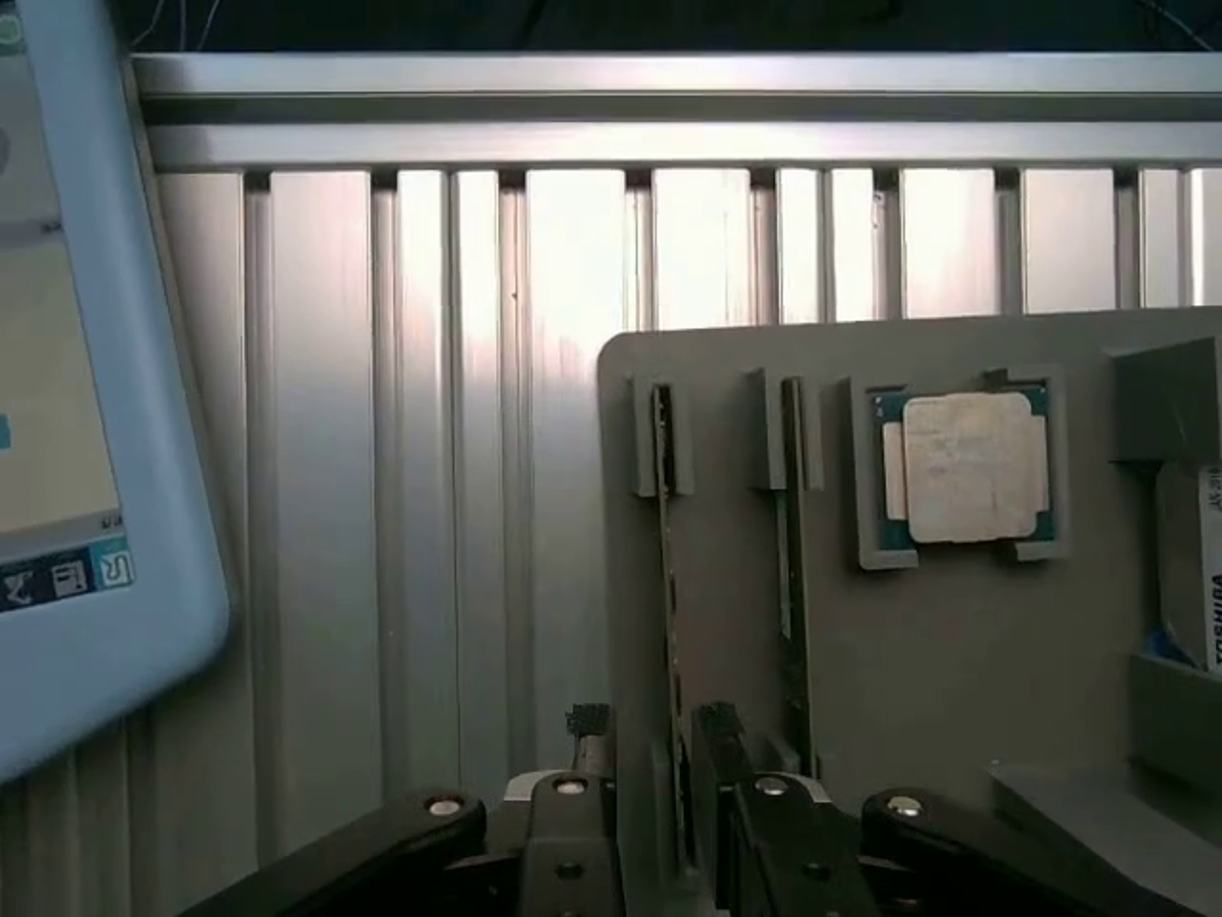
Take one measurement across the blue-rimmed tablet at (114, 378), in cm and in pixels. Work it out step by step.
Real size: about 18.7 cm
Opposite edges: (114, 41), (114, 717)
Size in pixels = 717 - 41 = 676 px
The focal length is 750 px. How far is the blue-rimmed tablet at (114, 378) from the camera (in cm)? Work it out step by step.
Distance = focal length * real size / size in pixels = 750 * 18.7 / 676 = 20.7 cm
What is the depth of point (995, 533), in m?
0.219
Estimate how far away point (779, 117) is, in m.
0.243
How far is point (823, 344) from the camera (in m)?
0.232
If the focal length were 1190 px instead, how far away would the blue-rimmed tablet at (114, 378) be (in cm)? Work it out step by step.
Distance = focal length * real size / size in pixels = 1190 * 18.7 / 676 = 32.9 cm
